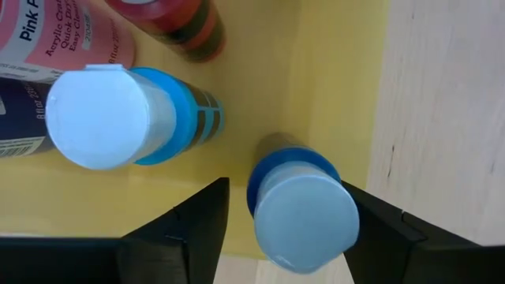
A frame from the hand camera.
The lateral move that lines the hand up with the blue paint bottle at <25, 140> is 5.2 inches to the left.
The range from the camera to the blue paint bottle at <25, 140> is 5.3 inches.
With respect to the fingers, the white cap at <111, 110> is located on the left.
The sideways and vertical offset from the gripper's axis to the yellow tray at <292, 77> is 0.5 inches to the right and 1.6 inches up.
